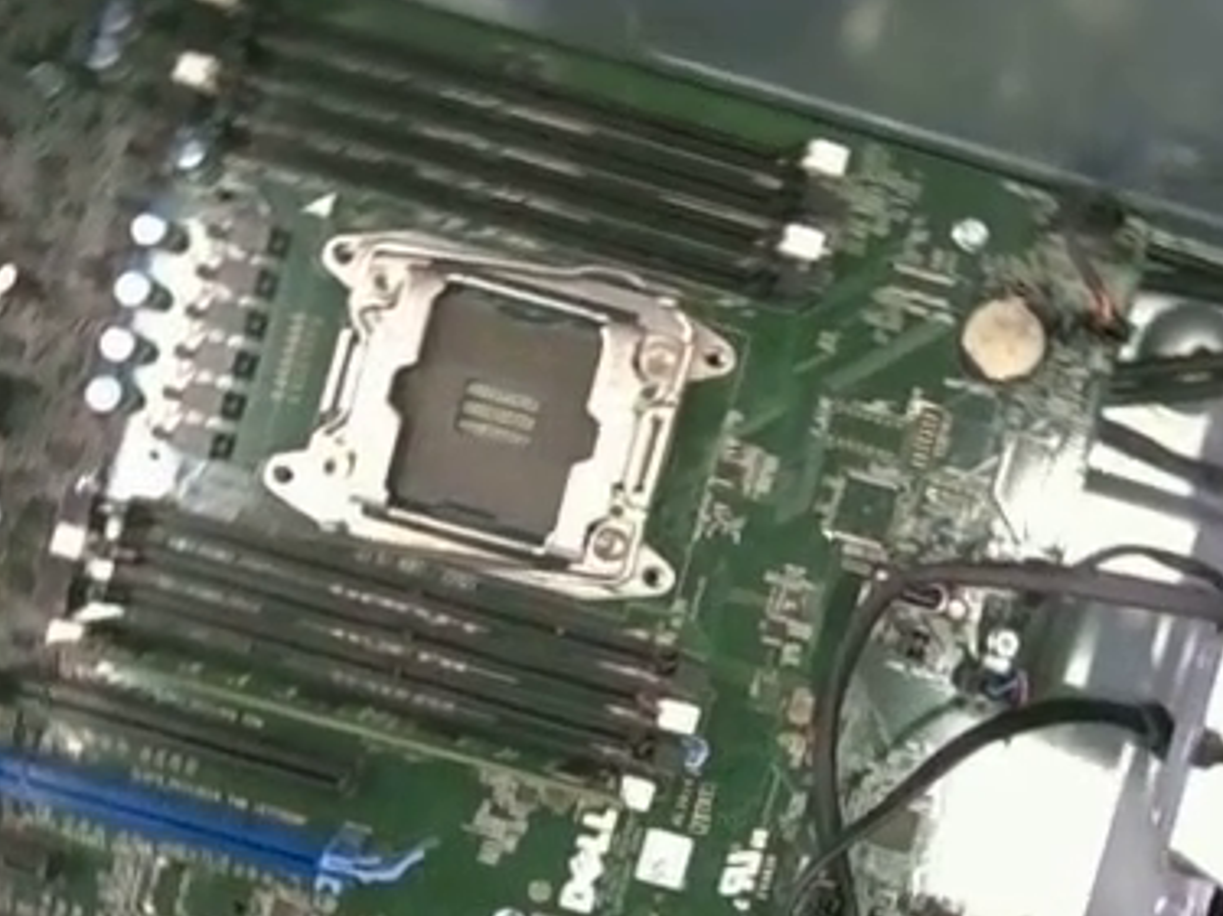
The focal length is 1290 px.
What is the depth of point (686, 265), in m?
0.313
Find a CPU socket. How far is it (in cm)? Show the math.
Pixel: (500, 402)
Opposite edges: (334, 361), (667, 453)
Apparent size = √((667 − 334)² + (453 − 361)²) = 345 px
Real size ≈ 8.4 cm
Depth = focal length × real size / apparent size = 1290 × 8.4 / 345 = 31.4 cm
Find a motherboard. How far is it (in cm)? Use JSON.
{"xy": [399, 448], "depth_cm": 31.2}
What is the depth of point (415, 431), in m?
0.313
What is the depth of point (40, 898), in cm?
31.7
